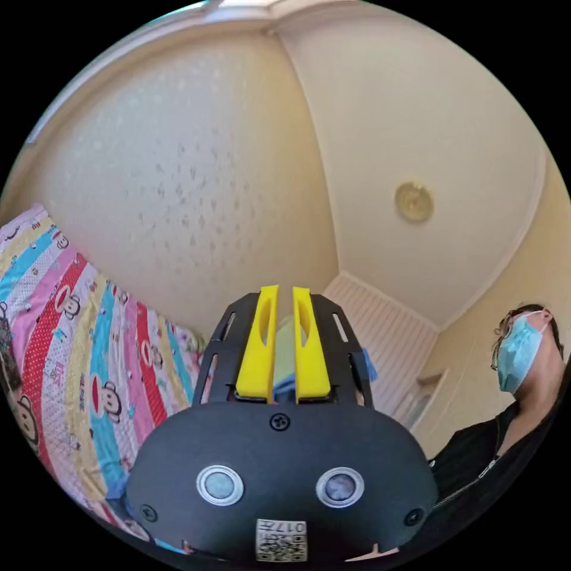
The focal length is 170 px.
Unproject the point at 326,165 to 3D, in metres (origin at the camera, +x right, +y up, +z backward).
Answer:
(0.588, 1.848, -2.037)

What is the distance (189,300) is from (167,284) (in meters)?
0.34

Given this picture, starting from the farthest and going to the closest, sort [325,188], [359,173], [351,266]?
[351,266] → [325,188] → [359,173]

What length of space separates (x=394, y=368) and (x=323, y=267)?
243.9cm

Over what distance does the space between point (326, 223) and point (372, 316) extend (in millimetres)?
2047

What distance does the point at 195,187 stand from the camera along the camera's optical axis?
1233mm

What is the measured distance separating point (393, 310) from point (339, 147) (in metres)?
3.12

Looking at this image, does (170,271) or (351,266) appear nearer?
(170,271)

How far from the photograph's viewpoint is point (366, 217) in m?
2.33

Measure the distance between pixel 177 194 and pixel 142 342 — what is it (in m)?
1.30

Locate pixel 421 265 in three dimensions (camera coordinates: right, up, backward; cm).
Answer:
(212.3, 39.8, -213.4)

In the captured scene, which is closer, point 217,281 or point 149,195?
point 149,195

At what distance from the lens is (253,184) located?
1600 millimetres

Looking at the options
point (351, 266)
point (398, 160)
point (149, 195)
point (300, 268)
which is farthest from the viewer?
point (351, 266)

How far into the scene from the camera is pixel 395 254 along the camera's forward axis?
95.11 inches

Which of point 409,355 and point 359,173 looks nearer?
point 359,173

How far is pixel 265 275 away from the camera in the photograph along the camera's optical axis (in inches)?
95.33

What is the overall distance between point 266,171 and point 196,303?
68.08 inches

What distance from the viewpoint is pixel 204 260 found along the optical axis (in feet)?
5.53

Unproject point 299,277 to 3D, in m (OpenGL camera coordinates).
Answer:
(0.223, 0.239, -3.006)

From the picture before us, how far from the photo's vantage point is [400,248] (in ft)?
7.39

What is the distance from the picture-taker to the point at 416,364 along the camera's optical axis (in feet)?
7.99

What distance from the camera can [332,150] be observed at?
176.2 cm
